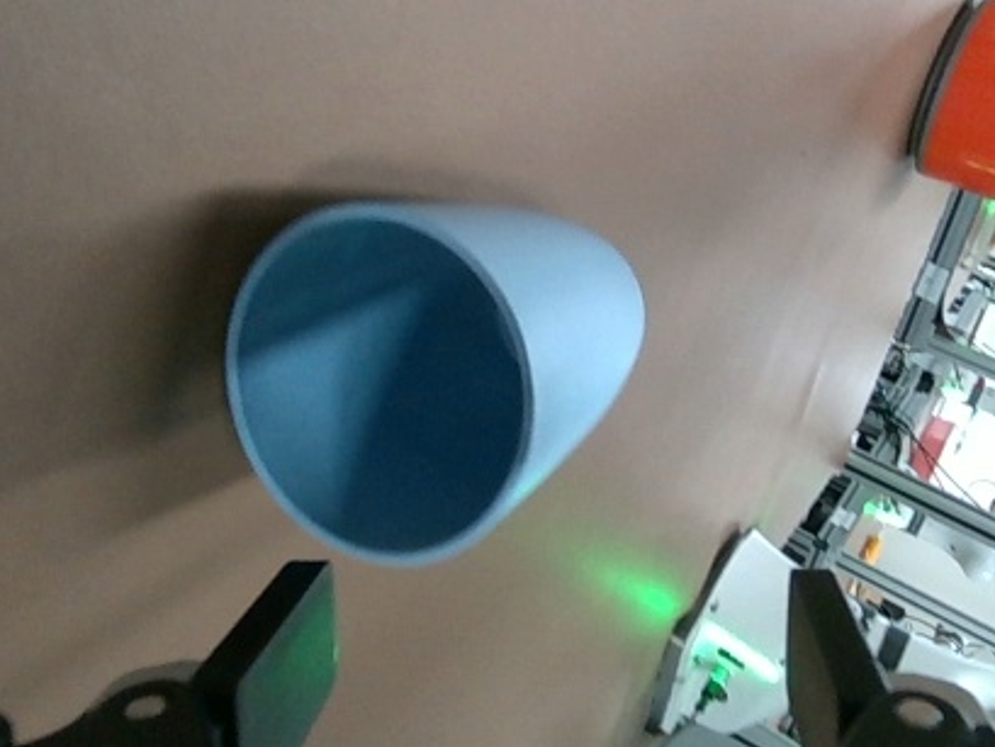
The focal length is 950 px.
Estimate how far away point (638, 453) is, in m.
0.525
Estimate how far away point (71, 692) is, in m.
0.212
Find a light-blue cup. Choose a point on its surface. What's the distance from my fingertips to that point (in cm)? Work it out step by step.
Where the fingertips would meet: at (561, 634), depth: about 16.4 cm
Light-blue cup: at (426, 354), depth: about 27.5 cm
Ahead = object depth - fingertip depth = 27.5 - 16.4 = 11.1 cm
Right of the fingertips: about -4.6 cm
Down from the fingertips: about -4.0 cm
Distance = sqrt(ahead^2 + right^2 + down^2) = sqrt(11.1^2 + (-4.6)^2 + (-4.0)^2) = 12.7 cm
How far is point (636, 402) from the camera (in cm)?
48.7
